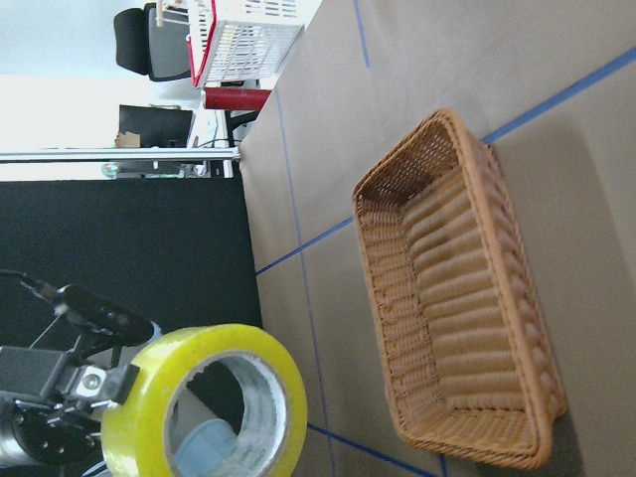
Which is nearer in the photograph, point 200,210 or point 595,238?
point 595,238

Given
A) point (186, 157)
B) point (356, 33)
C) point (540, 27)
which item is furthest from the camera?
point (186, 157)

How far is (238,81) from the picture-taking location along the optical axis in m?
1.397

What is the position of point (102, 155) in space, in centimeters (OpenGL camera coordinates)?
(-60.4, 22.8, -128.2)

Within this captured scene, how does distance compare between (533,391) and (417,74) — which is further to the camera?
(417,74)

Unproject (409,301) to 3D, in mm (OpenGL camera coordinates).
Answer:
(122, -87, -618)

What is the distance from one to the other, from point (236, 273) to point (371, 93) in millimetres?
833

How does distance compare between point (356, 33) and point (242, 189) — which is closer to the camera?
point (356, 33)

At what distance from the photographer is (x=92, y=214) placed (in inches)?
50.92

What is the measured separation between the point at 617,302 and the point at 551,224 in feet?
0.297

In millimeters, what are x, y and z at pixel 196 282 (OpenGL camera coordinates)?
(-361, -134, -1350)

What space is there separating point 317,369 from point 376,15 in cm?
70.6

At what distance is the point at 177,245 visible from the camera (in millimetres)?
1356

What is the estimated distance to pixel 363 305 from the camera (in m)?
0.795

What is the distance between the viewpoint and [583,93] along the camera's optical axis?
0.394 metres

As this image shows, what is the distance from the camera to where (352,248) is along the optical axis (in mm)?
816

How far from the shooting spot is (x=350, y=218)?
810 millimetres

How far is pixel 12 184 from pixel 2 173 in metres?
0.122

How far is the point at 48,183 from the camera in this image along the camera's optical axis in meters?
1.271

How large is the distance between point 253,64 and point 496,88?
3.095 feet

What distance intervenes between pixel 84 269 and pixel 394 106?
0.990 m

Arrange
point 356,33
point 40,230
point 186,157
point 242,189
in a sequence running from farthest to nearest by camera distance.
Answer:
point 242,189 > point 186,157 > point 40,230 > point 356,33

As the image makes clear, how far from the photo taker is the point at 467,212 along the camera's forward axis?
1.717ft
